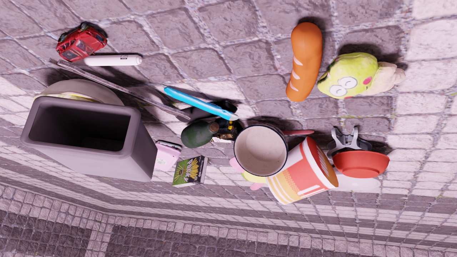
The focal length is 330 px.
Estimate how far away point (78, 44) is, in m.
0.483
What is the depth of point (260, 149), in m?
0.675
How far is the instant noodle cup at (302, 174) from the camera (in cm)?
73.1
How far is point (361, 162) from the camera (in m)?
0.724
